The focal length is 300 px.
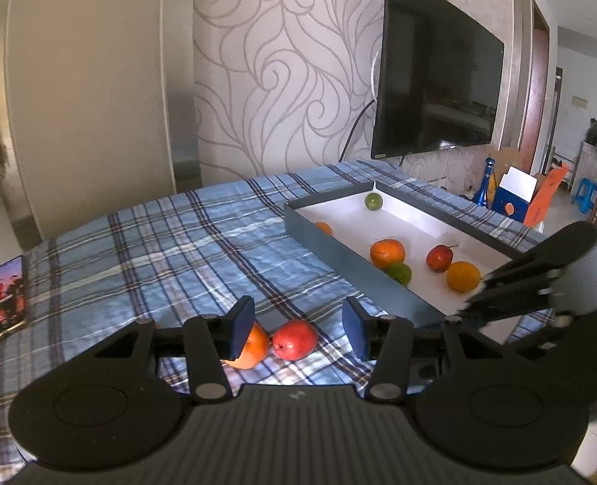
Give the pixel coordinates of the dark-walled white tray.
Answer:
(331,255)

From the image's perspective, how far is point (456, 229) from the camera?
353 mm

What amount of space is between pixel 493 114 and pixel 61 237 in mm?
1611

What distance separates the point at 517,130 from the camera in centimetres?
153.8

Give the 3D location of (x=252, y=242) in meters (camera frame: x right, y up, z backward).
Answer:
(-0.058, 0.000, -0.370)

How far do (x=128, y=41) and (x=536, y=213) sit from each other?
5.664ft

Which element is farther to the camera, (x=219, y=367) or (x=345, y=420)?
(x=219, y=367)

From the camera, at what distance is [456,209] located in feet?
1.564

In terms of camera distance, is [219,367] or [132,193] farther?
[132,193]

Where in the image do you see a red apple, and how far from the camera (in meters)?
(296,339), 0.215 meters

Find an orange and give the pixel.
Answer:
(252,350)

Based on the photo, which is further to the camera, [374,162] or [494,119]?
[494,119]

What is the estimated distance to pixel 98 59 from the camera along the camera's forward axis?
0.319 metres

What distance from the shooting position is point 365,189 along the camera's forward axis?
45.3cm

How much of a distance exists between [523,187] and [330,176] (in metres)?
1.156

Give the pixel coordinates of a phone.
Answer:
(5, 299)

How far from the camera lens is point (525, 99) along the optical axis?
4.619 feet

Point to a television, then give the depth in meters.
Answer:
(434, 77), 0.728 meters

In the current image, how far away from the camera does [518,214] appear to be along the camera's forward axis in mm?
1147

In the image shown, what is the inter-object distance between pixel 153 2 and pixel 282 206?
0.421 metres

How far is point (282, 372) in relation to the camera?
216 mm

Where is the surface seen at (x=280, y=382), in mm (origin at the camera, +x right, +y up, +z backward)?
(-13, -107, -208)
